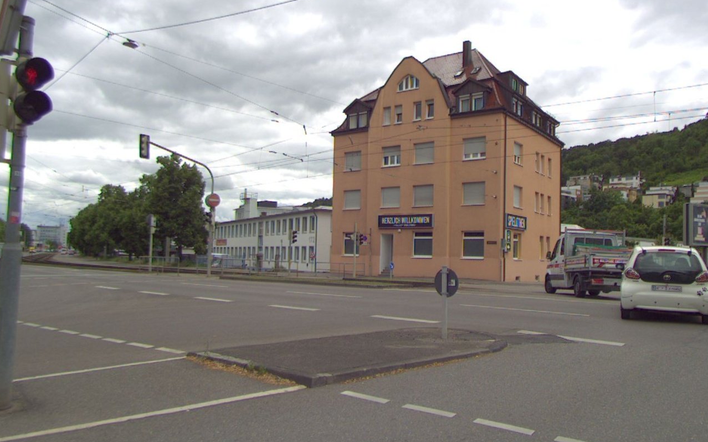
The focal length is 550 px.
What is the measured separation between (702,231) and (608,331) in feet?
118

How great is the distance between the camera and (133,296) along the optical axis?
1403 cm

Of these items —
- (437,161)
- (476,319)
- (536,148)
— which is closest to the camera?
(476,319)

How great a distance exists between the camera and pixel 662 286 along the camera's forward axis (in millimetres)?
10062

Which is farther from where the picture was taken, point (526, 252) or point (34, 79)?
point (526, 252)

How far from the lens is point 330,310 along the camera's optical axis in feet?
36.2

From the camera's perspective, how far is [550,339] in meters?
7.97

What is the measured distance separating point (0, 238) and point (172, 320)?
5.11 metres

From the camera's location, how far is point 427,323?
9.34 metres

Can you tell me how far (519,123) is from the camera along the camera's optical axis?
137ft

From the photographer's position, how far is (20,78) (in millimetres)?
4861

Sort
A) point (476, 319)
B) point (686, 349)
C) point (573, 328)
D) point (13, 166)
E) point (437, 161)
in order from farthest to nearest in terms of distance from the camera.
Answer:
1. point (437, 161)
2. point (476, 319)
3. point (573, 328)
4. point (686, 349)
5. point (13, 166)

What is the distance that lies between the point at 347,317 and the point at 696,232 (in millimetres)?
36608

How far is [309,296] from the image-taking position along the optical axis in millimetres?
14090

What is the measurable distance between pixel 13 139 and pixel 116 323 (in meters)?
5.26

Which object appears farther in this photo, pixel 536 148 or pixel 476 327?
pixel 536 148

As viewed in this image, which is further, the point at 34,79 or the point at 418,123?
the point at 418,123

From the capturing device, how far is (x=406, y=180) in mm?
42437

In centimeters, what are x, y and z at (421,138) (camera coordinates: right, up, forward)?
(527, 610, 4206)

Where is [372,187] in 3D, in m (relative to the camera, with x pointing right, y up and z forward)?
(1.52, 2.61, 44.48)

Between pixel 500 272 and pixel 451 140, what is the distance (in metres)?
10.1

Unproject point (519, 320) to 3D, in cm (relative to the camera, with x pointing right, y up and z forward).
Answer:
(295, -170, 958)

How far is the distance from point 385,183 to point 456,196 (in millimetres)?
6348
